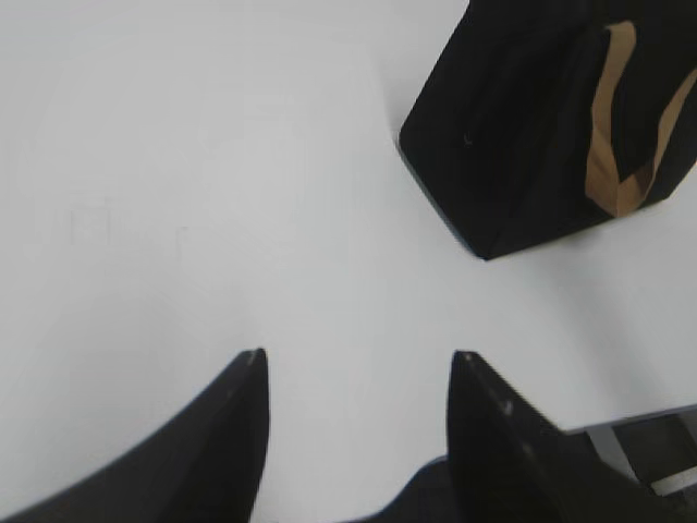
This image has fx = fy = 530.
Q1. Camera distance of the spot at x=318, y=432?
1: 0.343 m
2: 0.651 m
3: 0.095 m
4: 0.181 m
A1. 1

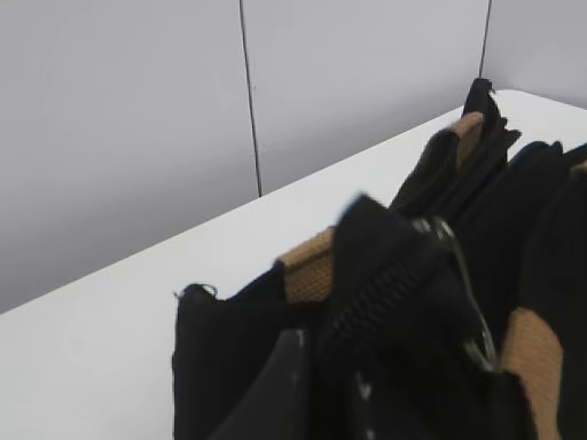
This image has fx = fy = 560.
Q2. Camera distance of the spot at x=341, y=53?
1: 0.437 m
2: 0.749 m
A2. 2

